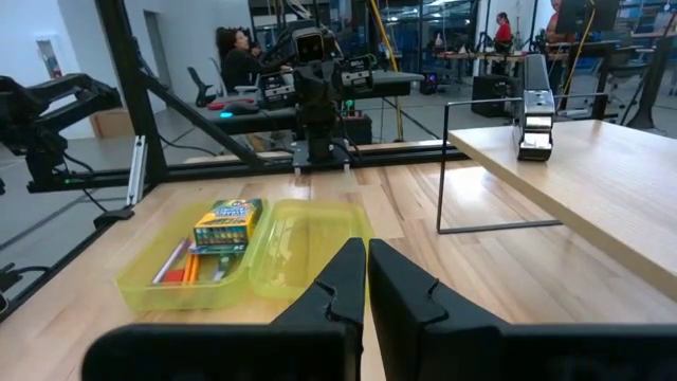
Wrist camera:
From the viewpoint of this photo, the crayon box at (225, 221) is 46.1cm away.
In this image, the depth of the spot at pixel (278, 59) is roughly 58.7cm.
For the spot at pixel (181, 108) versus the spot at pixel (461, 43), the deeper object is the spot at pixel (461, 43).
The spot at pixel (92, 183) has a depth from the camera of 74.6cm.
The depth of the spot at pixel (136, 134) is 70.6cm.
